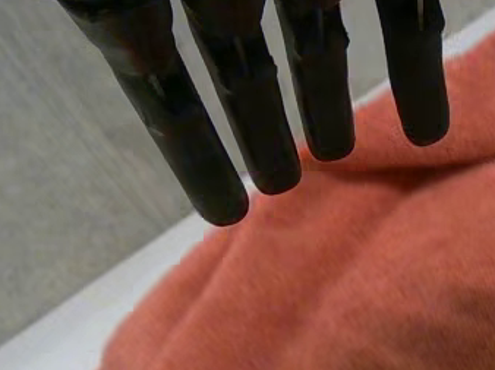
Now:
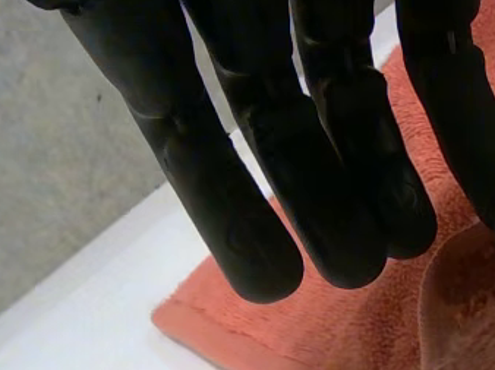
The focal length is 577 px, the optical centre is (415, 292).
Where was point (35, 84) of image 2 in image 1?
out of view
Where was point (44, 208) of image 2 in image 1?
out of view
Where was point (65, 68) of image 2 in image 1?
out of view
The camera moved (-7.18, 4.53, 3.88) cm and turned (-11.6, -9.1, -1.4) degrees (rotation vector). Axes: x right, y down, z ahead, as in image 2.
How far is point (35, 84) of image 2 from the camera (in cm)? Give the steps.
Same point in image 1: out of view, so can't triangulate
Depth by eye: about 54.1 cm
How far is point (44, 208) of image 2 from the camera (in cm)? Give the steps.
Same point in image 1: out of view, so can't triangulate
Depth by eye: about 57.9 cm
